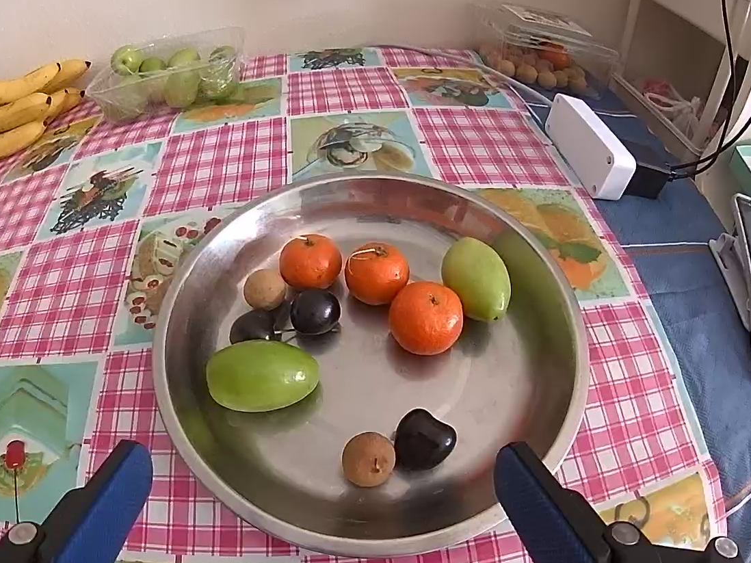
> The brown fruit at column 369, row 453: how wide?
1.0 in.
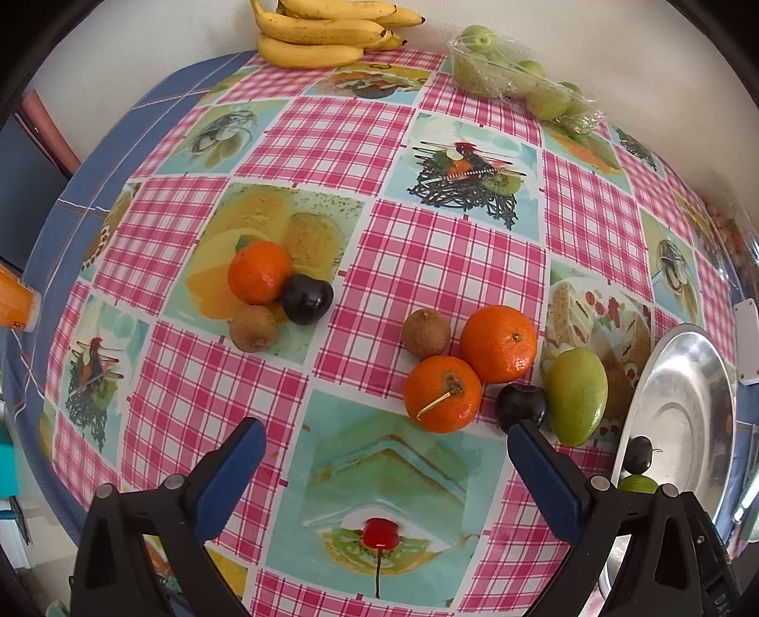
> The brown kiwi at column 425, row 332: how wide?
0.9 in.
